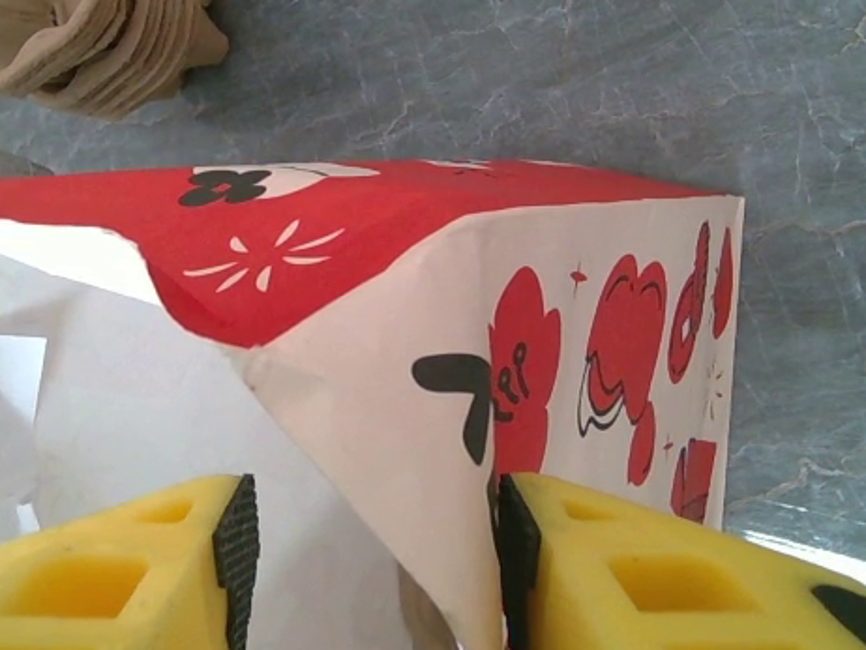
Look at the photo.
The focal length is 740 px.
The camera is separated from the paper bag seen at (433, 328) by 0.09 metres.
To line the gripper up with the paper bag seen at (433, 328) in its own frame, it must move 0.02 metres up.
